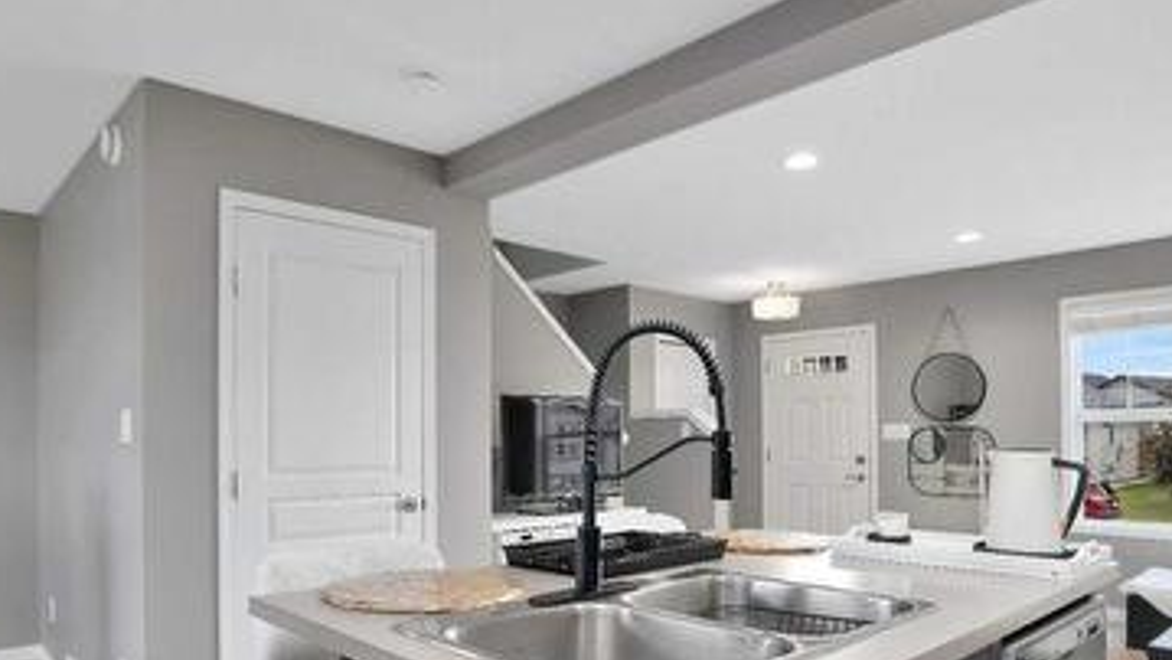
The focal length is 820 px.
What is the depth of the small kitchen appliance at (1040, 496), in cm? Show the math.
Edge pixels: (985, 502), (1082, 502)
Real size ~ 20.3 cm
Apparent size = 1082 - 985 = 97 px
Depth = focal length * real size / apparent size = 820 * 20.3 / 97 = 171.6 cm
